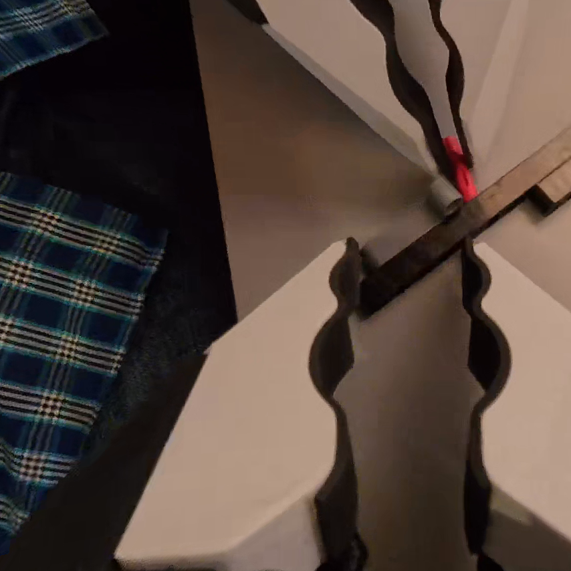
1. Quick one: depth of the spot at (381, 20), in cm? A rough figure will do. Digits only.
12
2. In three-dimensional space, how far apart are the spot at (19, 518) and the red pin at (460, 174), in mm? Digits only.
183
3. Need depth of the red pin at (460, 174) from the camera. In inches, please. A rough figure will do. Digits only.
6
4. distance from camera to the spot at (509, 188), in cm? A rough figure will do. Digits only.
15
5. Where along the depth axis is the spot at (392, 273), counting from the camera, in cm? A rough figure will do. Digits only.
15
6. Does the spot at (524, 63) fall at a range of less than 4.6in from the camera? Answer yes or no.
no
